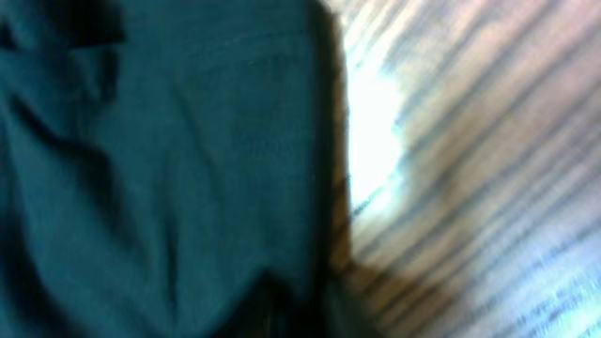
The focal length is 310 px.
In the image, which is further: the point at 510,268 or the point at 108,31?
the point at 108,31

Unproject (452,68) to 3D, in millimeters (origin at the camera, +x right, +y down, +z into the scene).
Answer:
(41, -26, 80)

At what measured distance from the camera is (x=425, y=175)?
0.084 m

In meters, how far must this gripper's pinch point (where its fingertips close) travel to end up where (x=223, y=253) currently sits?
0.026

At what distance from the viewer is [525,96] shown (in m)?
0.075

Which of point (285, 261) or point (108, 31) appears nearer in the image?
point (285, 261)

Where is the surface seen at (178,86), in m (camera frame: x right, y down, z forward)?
(-0.041, -0.028, 0.104)

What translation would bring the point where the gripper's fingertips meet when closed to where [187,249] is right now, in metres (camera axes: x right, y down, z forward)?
(-0.039, -0.006, 0.012)

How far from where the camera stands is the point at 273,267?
0.093m

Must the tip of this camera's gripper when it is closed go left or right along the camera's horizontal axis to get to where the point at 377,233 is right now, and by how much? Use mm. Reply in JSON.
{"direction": "right", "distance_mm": 24}

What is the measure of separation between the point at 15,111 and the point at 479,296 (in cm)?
18.5

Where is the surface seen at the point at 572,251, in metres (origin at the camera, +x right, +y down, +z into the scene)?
(0.067, 0.020, 0.074)

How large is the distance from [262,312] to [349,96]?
0.062m

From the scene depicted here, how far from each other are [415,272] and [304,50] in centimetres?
7.1

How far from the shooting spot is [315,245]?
0.294 feet

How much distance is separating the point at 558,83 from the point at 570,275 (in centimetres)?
4.7

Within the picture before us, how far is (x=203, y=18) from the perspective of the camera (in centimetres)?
9.7

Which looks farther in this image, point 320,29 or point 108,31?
point 108,31

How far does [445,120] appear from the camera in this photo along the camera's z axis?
81mm

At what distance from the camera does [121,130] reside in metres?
0.113

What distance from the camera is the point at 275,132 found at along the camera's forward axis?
0.298ft

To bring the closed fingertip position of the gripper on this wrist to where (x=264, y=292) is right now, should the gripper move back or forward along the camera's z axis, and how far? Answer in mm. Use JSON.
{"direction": "back", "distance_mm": 24}

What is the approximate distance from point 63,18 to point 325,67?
102mm

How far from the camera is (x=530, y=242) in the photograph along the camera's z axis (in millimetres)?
77

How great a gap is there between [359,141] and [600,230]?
6.1cm
